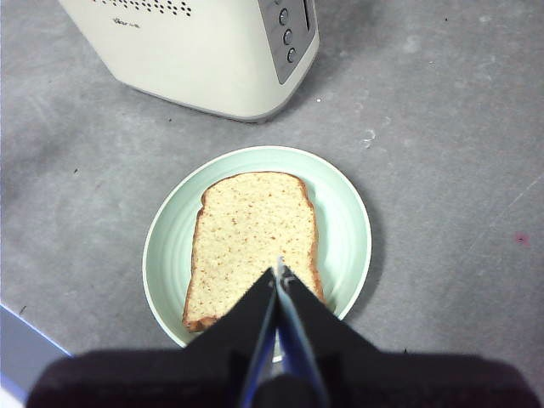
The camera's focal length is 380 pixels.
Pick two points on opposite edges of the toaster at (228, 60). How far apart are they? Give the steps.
Real size: about 23.7 cm
Opposite edges: (103, 60), (312, 60)
Size in the image = 312 - 103 = 209 px
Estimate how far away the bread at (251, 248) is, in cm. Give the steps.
Real size: about 10.9 cm
Opposite edges: (192, 254), (316, 243)
Size in the image = sqrt((316 - 192)^2 + (254 - 243)^2) = 124 px
Distance from the camera = focal length * real size / size in the image = 380 * 10.9 / 124 = 33.4 cm
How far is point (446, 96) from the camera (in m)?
0.394
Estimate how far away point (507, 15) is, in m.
0.431
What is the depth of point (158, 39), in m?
0.349
